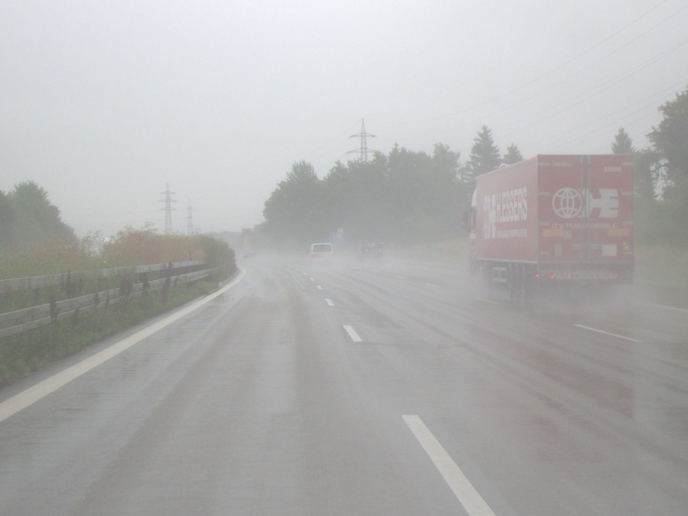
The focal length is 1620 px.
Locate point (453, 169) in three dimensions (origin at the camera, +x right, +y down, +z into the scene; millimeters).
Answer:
(2883, -2321, 42717)

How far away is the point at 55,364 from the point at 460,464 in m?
10.4

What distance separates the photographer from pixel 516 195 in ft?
140

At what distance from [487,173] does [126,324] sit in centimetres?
1483

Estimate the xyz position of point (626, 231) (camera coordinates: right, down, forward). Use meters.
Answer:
(7.43, -0.69, 42.68)

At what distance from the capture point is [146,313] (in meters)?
34.0

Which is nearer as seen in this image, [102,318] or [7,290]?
[7,290]

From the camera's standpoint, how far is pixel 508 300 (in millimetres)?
42829

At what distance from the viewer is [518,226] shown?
42767 mm

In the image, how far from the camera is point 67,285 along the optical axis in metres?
25.7

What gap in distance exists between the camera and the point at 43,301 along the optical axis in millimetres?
22757

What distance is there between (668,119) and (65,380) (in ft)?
87.2

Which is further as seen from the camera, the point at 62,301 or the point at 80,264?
the point at 80,264

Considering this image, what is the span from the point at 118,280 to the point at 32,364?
474 inches

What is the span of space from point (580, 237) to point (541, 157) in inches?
92.1

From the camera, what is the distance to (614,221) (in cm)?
4259

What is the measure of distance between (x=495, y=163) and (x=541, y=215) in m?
1.81

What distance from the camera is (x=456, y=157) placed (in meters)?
42.9

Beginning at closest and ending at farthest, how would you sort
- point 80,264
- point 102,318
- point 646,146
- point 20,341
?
point 20,341 < point 102,318 < point 80,264 < point 646,146

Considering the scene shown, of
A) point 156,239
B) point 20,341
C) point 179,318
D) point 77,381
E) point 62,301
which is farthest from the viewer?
point 156,239

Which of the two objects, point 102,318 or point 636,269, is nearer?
point 102,318

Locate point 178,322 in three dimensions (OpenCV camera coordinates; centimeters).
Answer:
(-342, 134, 3346)

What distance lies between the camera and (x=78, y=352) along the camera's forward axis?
77.1 feet
